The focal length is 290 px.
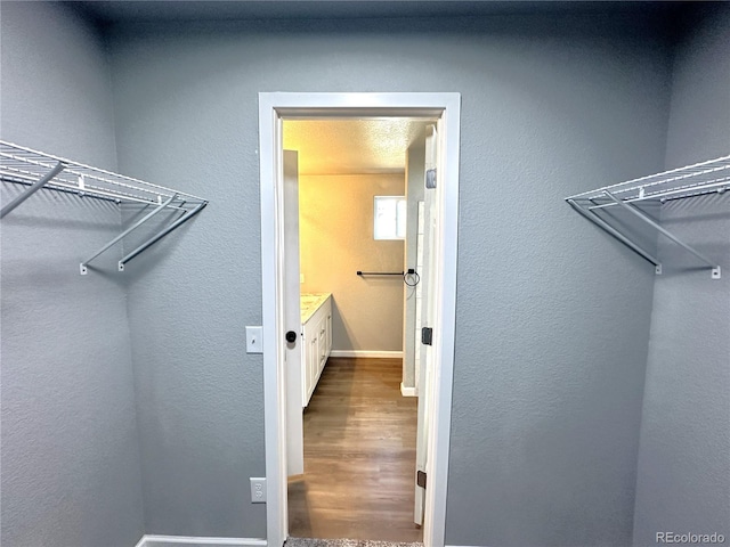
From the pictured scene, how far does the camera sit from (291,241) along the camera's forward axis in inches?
66.0

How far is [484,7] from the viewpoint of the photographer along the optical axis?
1.07 metres

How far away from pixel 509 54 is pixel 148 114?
149 cm

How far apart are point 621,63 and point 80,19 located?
2077 millimetres

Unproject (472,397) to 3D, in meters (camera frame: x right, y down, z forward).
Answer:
(0.48, 0.55, 1.26)

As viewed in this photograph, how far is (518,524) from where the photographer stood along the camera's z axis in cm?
130

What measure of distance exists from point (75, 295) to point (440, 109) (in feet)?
5.11

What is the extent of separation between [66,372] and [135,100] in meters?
1.09

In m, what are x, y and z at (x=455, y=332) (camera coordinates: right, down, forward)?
(0.39, 0.25, 1.24)

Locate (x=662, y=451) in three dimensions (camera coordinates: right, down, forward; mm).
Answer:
(1200, 721, 1152)

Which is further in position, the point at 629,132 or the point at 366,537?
the point at 366,537

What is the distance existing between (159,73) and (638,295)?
2200mm

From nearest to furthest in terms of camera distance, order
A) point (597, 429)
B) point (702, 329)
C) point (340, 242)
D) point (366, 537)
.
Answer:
point (702, 329) < point (597, 429) < point (366, 537) < point (340, 242)

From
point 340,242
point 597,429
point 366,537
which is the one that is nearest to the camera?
point 597,429

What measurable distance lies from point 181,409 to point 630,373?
1982 millimetres

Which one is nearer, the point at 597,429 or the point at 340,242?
the point at 597,429

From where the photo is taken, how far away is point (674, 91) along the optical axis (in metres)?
1.11

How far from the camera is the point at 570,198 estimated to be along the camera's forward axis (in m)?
1.15

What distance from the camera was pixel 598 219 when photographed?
3.85 feet

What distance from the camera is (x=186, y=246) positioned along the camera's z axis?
123cm

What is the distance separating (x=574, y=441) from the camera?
4.14 ft

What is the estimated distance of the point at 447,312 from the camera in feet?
4.00
